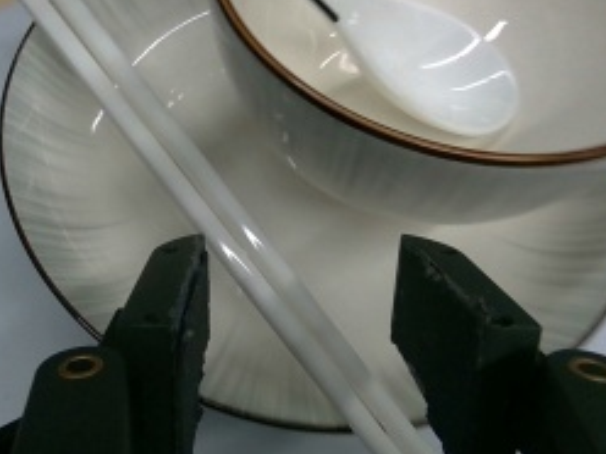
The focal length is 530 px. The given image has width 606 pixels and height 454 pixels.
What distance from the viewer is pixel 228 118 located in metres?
0.174

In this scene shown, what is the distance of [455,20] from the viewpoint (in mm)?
166

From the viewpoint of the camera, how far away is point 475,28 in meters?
0.167

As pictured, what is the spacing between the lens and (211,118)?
0.174 metres

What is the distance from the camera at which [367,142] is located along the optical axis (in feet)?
0.325

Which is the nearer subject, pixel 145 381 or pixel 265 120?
pixel 145 381

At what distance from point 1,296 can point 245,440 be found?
3.30 inches

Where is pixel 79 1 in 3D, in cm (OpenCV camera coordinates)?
(-6.6, -6.7, 15.3)

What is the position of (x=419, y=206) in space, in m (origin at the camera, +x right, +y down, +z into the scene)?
(0.023, -0.004, 0.110)

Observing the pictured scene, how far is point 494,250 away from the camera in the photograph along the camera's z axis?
16.2 centimetres

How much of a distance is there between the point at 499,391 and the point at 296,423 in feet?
0.120

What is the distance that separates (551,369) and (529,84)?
4.42 inches

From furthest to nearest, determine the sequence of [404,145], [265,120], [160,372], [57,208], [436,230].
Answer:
[436,230], [57,208], [265,120], [404,145], [160,372]

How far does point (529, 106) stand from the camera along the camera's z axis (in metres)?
0.158

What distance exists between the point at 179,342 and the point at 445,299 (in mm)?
42

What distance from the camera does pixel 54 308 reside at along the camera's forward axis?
151 mm

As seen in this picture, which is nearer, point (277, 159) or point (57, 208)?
point (57, 208)

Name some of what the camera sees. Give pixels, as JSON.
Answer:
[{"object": "white spoon", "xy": [423, 54]}]
